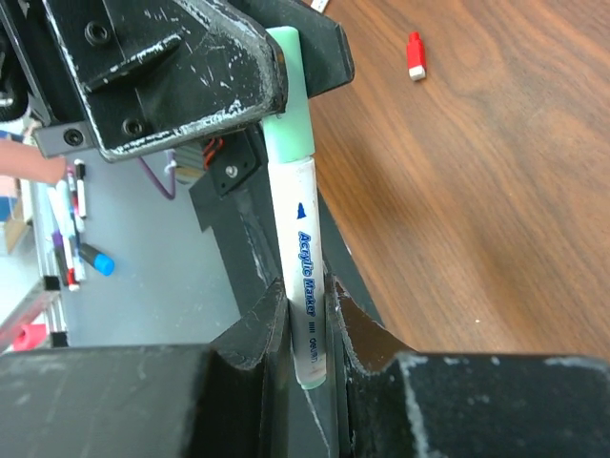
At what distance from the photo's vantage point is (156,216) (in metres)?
0.522

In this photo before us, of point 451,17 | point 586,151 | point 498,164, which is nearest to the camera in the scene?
point 586,151

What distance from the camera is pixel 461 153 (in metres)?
0.298

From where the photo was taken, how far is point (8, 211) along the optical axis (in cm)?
193.4

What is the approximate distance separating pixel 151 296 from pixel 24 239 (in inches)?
72.95

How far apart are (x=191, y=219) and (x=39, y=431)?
1.534ft

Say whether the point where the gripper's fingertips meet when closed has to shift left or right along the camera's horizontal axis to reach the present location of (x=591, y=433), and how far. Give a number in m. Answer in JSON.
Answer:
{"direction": "right", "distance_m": 0.024}

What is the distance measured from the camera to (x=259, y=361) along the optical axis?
0.214 ft

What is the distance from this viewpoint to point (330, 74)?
87mm

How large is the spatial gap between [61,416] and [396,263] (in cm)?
30.5

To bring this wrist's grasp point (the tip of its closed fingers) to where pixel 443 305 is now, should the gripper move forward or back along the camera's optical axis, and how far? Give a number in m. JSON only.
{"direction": "forward", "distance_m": 0.145}

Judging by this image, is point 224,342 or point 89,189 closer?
point 224,342

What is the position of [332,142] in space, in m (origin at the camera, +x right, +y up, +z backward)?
(0.019, 0.091, -0.372)

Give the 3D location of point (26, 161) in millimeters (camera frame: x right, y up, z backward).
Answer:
(-506, 129, -654)

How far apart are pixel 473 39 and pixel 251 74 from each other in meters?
0.294

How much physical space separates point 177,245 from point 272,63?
447mm

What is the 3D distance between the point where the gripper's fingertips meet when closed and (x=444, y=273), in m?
0.181

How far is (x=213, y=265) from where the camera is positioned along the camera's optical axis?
44.4cm

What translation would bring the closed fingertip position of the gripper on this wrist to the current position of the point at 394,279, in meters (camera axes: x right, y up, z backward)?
(0.071, -0.020, -0.171)

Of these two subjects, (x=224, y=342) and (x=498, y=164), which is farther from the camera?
(x=498, y=164)

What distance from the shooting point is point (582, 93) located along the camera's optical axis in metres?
0.255

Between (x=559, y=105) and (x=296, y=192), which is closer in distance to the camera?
(x=296, y=192)

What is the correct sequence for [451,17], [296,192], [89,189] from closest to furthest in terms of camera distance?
[296,192] → [451,17] → [89,189]

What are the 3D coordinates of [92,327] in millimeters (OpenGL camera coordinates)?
(-348, -147, -587)

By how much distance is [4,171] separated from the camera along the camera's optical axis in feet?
2.102

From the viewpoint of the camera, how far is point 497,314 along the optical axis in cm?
27.2

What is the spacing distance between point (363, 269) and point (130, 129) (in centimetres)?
24.9
